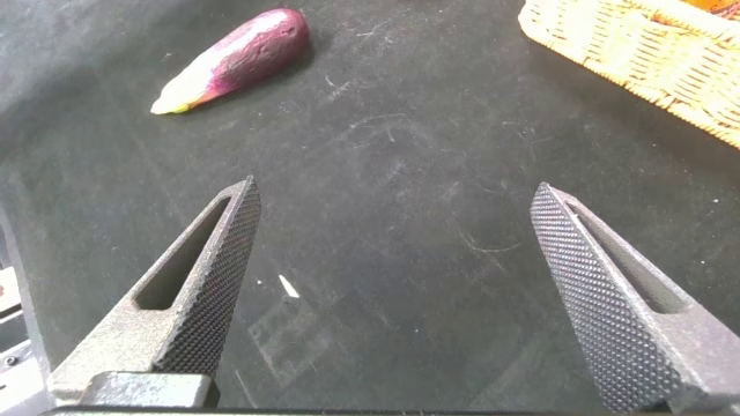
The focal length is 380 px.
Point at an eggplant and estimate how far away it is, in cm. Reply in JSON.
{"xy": [266, 45], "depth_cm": 32.1}
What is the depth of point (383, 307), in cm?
24.5
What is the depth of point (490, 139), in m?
0.269
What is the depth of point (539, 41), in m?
0.285
